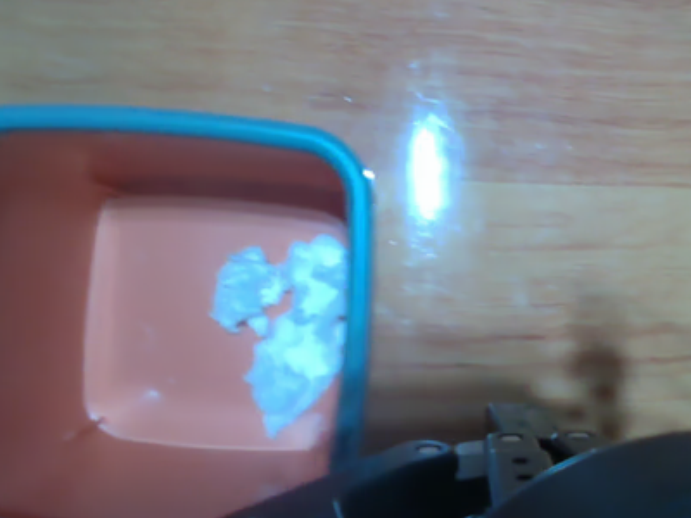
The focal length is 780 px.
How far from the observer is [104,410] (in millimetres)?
423

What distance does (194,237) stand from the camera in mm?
421

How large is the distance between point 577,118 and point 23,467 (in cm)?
31.8

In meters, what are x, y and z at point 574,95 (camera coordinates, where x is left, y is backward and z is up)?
(-0.123, -0.413, 0.088)

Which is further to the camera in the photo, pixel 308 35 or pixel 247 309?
pixel 308 35

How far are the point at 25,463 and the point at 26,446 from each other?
0.033 feet

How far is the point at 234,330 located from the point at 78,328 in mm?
80

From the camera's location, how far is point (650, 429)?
1.345ft

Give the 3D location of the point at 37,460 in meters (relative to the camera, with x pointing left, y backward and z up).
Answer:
(0.136, -0.357, -0.089)

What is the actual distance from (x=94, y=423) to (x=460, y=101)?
0.848 ft

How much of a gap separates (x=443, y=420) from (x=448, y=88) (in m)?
0.178

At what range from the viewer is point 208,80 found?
0.427m

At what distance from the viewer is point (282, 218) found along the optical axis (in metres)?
0.418

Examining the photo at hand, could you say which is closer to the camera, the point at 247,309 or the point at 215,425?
the point at 247,309

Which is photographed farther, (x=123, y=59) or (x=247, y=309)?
(x=123, y=59)

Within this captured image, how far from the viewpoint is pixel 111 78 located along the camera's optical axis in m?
0.431

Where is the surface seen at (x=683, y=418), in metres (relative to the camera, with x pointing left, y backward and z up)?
(-0.179, -0.409, -0.085)

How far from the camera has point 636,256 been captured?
411 mm

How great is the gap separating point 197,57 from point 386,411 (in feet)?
0.712

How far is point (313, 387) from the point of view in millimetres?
403

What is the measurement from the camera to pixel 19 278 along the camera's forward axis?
13.77 inches
